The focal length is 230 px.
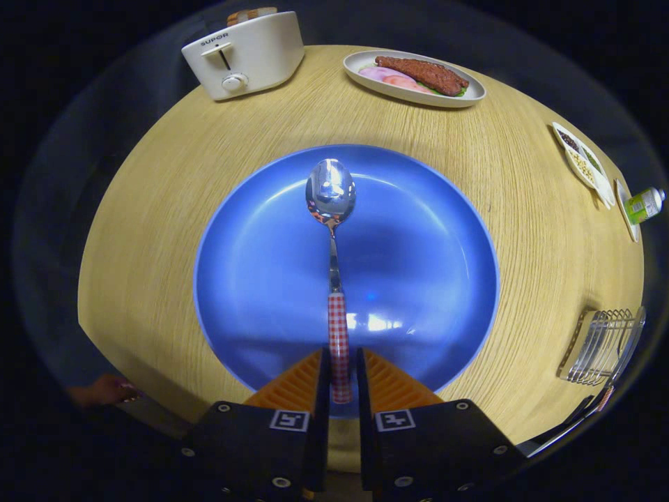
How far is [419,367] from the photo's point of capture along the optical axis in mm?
128

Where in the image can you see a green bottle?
[645, 203]

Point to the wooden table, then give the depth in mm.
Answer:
[171, 208], 192 mm

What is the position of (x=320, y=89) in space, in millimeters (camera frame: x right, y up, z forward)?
(-21, 239, 223)

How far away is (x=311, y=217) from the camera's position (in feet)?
0.529

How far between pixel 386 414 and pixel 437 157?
22.5 centimetres

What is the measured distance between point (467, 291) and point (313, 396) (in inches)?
4.79

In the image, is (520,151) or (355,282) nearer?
(355,282)

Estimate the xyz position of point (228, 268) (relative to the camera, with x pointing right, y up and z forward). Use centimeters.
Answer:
(-7.6, -1.3, 15.1)

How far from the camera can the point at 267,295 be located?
15.1cm

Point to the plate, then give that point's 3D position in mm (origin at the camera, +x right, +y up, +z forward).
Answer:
[421,279], at (60, -22, 147)

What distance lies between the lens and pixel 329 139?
0.195 meters

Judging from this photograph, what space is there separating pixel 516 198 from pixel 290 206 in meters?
0.210

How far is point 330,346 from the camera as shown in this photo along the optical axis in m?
0.133

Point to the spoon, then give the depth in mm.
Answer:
(332, 222), 155 mm

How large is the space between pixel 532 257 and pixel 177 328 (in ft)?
1.096

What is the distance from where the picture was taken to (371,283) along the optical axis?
15.1cm

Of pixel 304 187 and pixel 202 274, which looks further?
pixel 304 187

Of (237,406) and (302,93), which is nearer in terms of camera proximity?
(237,406)

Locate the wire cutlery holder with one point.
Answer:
[603, 345]

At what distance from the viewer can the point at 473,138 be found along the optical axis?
0.189 m

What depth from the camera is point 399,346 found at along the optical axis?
0.449 feet

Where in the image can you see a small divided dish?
(582,162)
